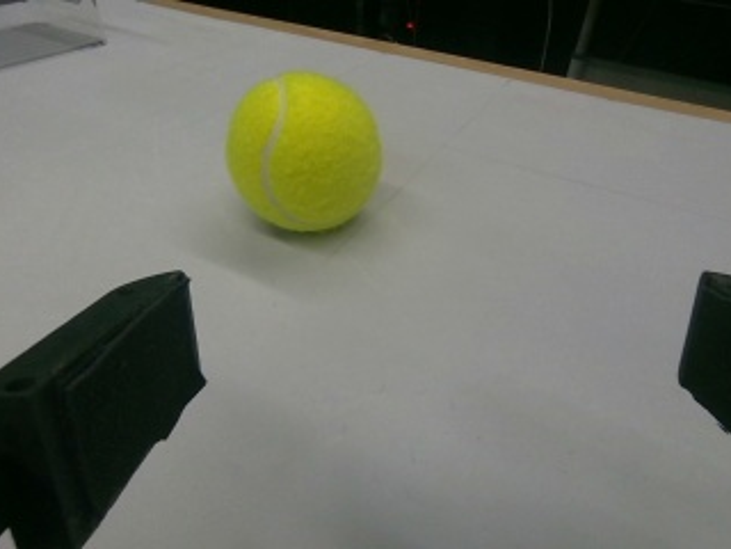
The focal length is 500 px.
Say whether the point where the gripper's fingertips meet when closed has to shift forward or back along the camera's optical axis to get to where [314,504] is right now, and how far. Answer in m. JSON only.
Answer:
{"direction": "forward", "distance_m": 0.023}

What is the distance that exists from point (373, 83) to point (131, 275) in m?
0.251

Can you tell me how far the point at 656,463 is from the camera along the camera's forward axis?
14.4 centimetres

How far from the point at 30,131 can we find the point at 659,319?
0.348 metres

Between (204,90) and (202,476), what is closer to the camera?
(202,476)

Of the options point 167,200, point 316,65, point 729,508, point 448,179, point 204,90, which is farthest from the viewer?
point 316,65

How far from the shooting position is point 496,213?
24.6 centimetres

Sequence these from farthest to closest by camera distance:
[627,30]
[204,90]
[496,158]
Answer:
[627,30]
[204,90]
[496,158]

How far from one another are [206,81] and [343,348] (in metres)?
0.284

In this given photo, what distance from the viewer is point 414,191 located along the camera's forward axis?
261mm

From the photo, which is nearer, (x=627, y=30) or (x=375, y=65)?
(x=375, y=65)

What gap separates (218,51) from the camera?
1.415ft

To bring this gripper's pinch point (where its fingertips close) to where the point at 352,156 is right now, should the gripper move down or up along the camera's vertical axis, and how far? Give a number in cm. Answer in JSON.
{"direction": "up", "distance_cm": 5.3}

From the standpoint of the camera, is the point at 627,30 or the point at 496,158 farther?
the point at 627,30

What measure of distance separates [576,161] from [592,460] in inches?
7.94

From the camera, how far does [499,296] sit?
0.656ft

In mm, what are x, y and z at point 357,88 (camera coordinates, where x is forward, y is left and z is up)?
(376, 5, 141)

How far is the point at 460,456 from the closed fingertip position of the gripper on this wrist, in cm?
6.0

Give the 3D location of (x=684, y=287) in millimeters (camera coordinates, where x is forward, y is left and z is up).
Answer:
(207, -139, -5)

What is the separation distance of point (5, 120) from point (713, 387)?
1.247 feet

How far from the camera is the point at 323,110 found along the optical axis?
0.622 feet

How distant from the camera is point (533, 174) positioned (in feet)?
0.910

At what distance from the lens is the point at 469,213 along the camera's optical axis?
246 mm

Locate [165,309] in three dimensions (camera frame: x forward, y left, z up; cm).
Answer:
(7.9, 3.1, -0.5)

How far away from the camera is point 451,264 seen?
0.215 meters

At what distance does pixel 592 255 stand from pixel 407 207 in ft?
0.298

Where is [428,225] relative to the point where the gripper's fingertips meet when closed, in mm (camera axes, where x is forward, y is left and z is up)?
(125, -14, 30)
